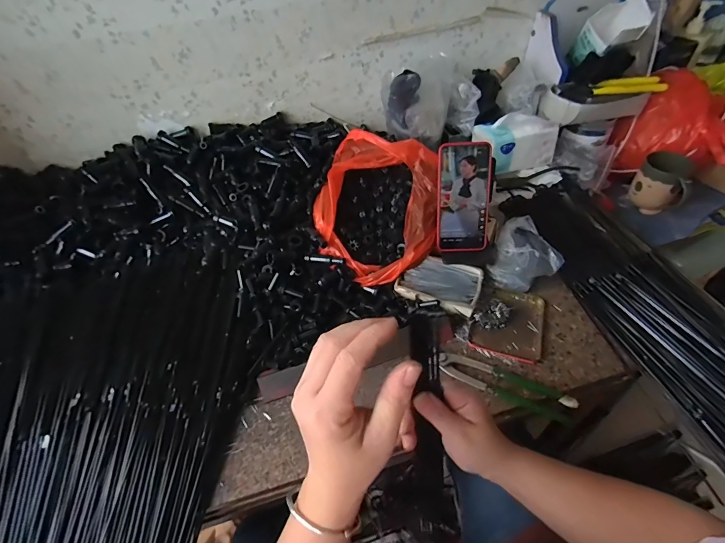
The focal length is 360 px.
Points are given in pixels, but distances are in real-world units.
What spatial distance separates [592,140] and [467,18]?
0.364m

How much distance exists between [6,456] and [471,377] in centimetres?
57.4

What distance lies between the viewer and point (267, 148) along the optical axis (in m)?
0.708

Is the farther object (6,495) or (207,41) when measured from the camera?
(207,41)

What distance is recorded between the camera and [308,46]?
2.296 ft

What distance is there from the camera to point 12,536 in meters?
0.382

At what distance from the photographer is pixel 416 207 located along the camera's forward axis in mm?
598

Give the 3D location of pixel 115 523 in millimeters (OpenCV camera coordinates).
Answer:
(-267, 273, 395)

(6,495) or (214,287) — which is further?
(214,287)

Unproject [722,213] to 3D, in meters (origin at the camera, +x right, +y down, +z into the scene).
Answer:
(0.878, -0.142, 0.891)

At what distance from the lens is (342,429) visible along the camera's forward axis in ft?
0.716

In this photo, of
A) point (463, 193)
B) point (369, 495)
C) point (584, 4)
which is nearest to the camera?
point (463, 193)

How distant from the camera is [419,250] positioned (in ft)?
1.876

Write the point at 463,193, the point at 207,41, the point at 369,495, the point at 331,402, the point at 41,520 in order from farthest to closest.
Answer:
the point at 369,495 → the point at 207,41 → the point at 463,193 → the point at 41,520 → the point at 331,402

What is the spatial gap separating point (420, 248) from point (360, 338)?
36.2 centimetres

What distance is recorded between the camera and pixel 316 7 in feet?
2.164

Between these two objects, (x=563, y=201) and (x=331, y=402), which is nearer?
(x=331, y=402)

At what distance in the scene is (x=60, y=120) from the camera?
2.227ft

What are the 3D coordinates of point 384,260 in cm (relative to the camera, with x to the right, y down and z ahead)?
(3.5, -1.9, 59.5)

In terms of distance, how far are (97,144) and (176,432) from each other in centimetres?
60.3

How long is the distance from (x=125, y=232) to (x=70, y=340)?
20.6cm

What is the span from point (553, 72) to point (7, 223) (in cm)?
106.7

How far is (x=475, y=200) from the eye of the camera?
561 mm
